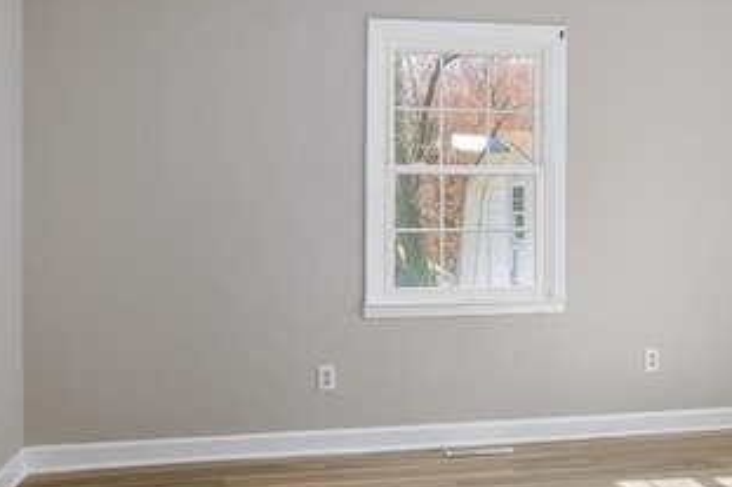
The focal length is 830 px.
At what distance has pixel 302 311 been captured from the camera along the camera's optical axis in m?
4.21

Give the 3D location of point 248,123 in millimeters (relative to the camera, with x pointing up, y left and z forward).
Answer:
(591, 558, 4159)

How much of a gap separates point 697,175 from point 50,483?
11.6 feet

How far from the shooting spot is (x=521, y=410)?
4.33 m

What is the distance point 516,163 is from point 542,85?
1.45 feet

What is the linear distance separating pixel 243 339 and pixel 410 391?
0.87 m

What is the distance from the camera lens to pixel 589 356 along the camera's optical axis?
4.35 m

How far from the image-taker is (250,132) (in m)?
4.16

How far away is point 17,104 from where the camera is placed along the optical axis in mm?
4014

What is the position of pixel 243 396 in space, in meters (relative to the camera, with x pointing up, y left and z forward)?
(-0.74, 0.58, 4.20)

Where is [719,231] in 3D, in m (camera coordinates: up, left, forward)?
(0.06, -1.96, 4.40)

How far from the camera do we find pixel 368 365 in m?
4.24

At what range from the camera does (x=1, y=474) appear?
3781 mm

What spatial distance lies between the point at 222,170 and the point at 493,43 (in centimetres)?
152

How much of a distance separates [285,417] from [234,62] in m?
1.76

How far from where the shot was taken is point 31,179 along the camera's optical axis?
4097mm

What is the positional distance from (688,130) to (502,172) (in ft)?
3.52

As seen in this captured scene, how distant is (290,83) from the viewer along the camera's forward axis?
164 inches
